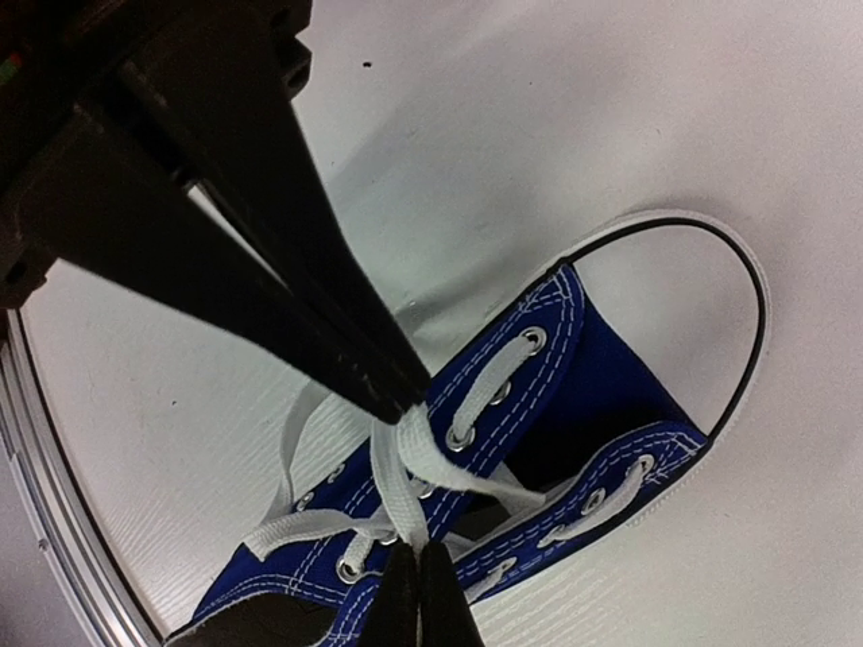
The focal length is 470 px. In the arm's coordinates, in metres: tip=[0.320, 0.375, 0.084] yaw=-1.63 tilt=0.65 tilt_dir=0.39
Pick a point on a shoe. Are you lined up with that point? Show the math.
Shoe: at (600, 387)
Where the gripper would land if it went straight down: (432, 557)
Offset right in the picture ≈ 0.038 m
Offset up in the picture ≈ 0.036 m
Picture right, in the arm's axes = (cos(yaw), sin(yaw)) = (cos(-1.63), sin(-1.63)) = (-0.059, -0.998)
Picture up, in the arm's axes = (-sin(yaw), cos(yaw)) = (0.998, -0.059)
Move = offset right · picture right + offset up · picture up = 0.038 · (-0.059, -0.998) + 0.036 · (0.998, -0.059) = (0.034, -0.040) m
New position = tip + move = (0.320, 0.375) + (0.034, -0.040) = (0.354, 0.335) m
Distance to move = √(0.034² + (-0.040)²) = 0.052 m
Lined up (within 0.02 m)? 0.052 ≥ 0.02, so no
